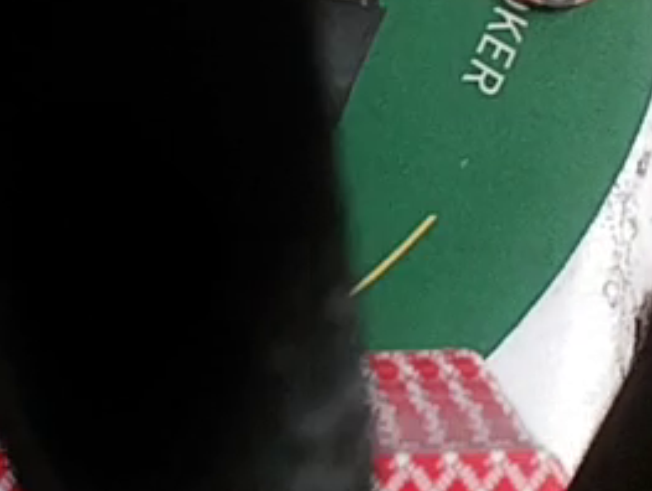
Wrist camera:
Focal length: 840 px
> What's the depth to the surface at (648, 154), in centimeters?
23.7cm or so.
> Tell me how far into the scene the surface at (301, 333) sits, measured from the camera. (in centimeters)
2.8cm or so.
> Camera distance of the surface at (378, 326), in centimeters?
I'd estimate 22.4cm.
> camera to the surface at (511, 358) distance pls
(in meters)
Approximately 0.228m.
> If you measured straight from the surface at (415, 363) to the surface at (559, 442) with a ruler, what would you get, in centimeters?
They're about 16.5cm apart.
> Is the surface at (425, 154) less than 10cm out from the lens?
No
